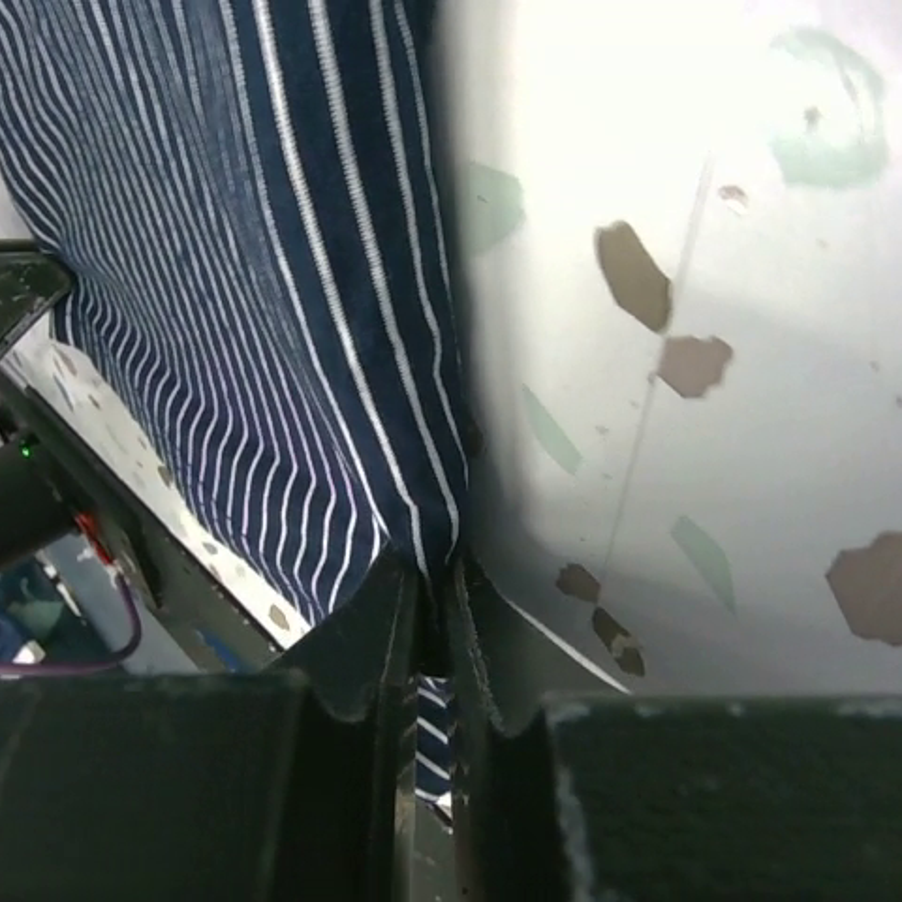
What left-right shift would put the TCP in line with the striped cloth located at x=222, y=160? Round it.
left by 0.03 metres
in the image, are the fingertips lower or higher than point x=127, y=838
higher
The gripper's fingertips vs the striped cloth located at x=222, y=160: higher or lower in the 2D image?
lower
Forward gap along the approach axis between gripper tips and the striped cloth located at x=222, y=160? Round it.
approximately 0.04 metres
